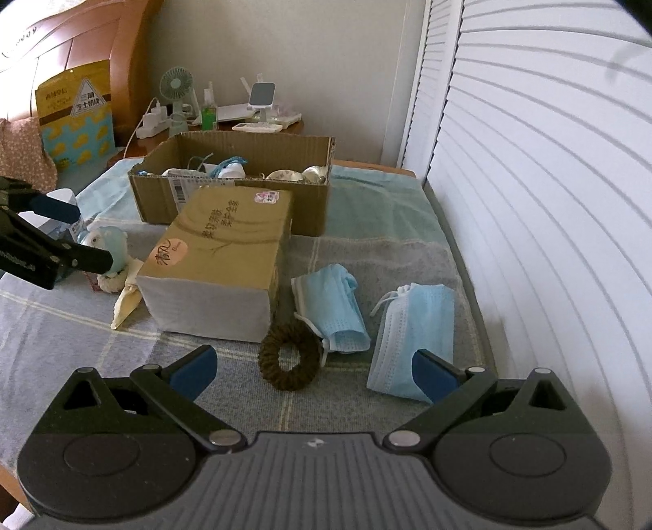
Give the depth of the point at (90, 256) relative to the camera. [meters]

Roughly 0.170 m.

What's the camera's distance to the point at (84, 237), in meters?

Its depth is about 0.216 m.

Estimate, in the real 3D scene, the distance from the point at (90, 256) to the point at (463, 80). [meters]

I get 0.479 m.

